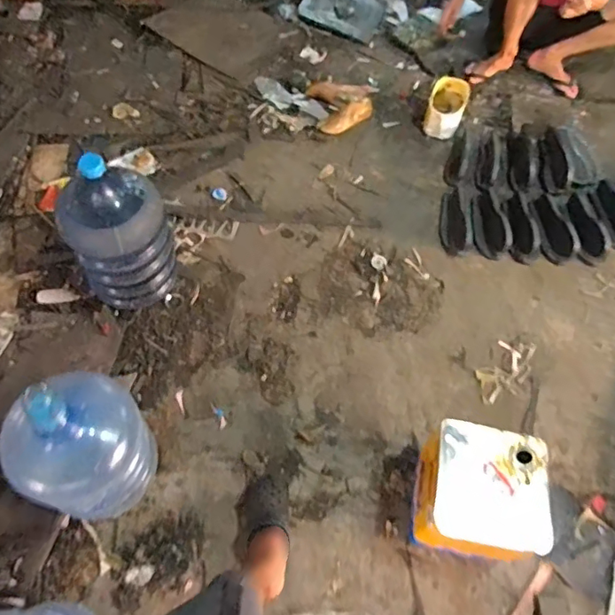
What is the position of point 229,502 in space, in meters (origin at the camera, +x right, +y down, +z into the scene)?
(-0.195, 0.491, 1.290)

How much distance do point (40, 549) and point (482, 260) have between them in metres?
1.46

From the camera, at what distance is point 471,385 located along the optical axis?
146.4cm

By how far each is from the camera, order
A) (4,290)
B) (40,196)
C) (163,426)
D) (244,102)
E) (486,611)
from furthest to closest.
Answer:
(244,102), (40,196), (4,290), (163,426), (486,611)

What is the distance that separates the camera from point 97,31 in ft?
6.64

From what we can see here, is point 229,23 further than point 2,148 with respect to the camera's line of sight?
Yes

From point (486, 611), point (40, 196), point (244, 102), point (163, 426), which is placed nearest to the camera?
point (486, 611)

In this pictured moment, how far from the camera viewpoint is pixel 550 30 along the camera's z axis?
194.8 centimetres

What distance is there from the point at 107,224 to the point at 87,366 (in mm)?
423

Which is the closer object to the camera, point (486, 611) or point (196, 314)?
point (486, 611)

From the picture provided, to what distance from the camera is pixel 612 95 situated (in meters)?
2.07

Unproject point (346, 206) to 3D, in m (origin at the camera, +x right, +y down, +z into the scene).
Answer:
(0.130, -0.339, 1.729)

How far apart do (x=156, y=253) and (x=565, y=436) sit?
1.22 m

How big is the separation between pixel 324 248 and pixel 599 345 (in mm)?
889

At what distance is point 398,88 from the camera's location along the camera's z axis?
1966 mm

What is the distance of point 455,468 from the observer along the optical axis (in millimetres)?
1122

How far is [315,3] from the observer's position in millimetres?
2136

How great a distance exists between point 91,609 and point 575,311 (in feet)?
5.05

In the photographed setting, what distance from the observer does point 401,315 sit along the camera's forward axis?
155.9cm

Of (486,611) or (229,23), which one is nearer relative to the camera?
(486,611)

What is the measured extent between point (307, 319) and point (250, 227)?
376mm

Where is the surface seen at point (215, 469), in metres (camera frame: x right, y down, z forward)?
(-0.237, 0.419, 1.329)

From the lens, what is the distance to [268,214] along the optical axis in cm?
169.5
